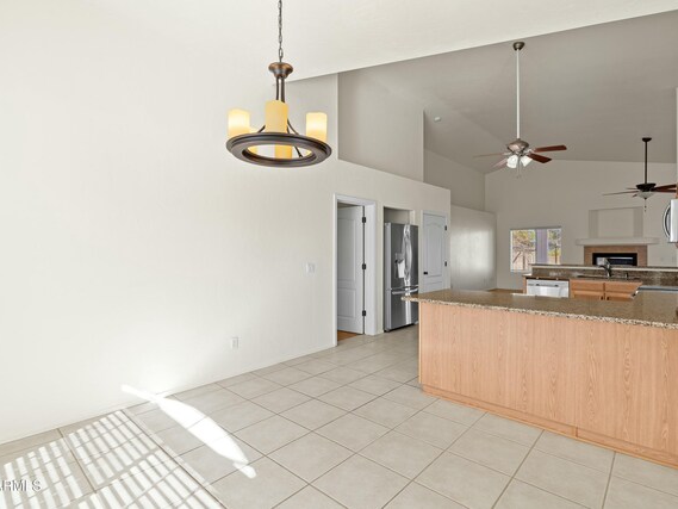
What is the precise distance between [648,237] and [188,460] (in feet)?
34.2

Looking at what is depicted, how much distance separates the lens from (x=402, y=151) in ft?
20.8

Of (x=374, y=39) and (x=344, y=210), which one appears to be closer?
(x=374, y=39)

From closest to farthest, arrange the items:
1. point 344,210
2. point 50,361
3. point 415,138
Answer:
1. point 50,361
2. point 344,210
3. point 415,138

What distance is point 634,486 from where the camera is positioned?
2020 millimetres

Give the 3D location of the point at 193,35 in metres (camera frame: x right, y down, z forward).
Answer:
(-1.26, -1.90, 3.16)

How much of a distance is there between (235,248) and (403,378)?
7.14ft

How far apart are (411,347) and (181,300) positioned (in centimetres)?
296

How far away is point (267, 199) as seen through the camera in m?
4.03

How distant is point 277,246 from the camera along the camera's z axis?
13.6ft

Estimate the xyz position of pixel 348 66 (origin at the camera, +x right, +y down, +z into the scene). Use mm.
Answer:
(93, -1845, 3575)

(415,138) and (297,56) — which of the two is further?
(415,138)

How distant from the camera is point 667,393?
2219mm

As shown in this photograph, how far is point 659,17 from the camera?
3614 millimetres

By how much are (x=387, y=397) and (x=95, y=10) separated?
3.99 m

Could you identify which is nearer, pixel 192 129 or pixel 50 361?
pixel 50 361

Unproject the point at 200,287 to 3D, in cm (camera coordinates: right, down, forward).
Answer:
(-133, 32, 350)

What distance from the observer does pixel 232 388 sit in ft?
11.4

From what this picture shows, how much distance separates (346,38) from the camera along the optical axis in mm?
3090

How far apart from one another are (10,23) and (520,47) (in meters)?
4.92

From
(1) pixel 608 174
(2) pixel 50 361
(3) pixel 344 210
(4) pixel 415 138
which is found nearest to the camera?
(2) pixel 50 361

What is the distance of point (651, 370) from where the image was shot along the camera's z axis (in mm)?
2268

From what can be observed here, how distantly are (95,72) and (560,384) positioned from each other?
13.9ft
